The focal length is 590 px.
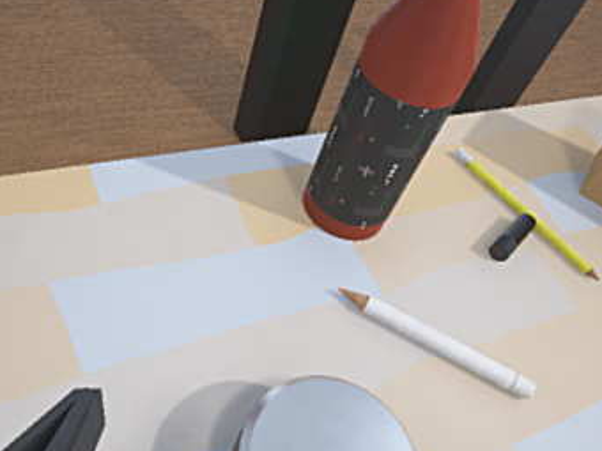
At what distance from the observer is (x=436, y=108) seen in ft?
1.04

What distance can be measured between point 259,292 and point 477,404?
14.0 centimetres

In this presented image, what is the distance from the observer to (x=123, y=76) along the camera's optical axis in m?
1.89

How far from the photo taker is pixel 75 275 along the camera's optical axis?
32.1 centimetres

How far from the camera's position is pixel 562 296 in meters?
0.42

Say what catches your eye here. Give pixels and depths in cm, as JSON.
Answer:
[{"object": "marker", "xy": [443, 343], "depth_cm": 34.9}, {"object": "bottle", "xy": [402, 87], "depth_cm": 30.8}, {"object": "battery", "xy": [512, 237], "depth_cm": 42.2}]

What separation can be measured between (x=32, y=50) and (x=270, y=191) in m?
1.76

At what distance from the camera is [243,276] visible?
35.3 centimetres

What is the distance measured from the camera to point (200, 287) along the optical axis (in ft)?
1.11

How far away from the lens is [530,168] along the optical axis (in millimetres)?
509

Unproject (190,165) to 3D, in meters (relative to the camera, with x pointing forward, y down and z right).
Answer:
(0.401, -0.041, -0.077)

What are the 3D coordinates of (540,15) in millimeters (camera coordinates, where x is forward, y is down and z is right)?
(1820, -631, 716)

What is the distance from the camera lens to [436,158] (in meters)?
0.48
